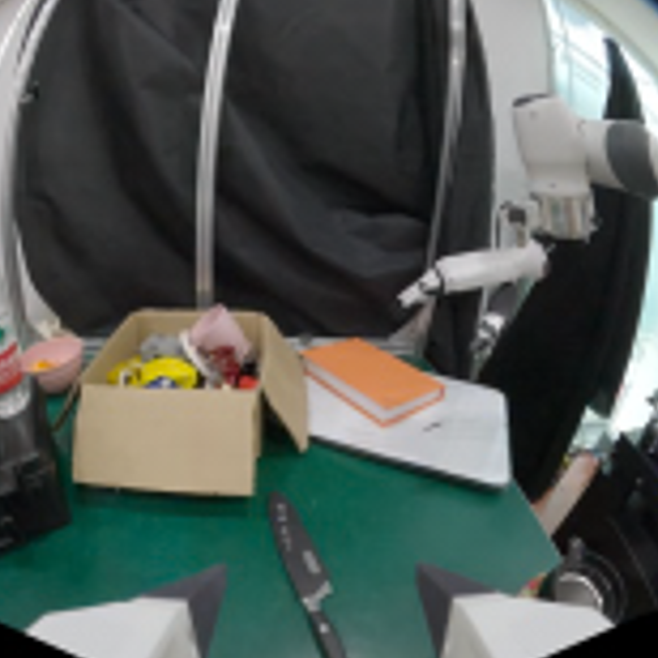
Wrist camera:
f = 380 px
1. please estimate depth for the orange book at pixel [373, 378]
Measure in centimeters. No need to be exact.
66 centimeters
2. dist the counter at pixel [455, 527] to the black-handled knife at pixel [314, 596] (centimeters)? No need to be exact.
21 centimeters
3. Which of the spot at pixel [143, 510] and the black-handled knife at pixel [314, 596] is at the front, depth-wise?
The black-handled knife at pixel [314, 596]
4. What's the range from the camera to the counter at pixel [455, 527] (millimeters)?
409 millimeters
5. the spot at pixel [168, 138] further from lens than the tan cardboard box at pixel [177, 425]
Yep
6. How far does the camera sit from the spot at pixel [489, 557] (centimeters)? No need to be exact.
36 centimeters
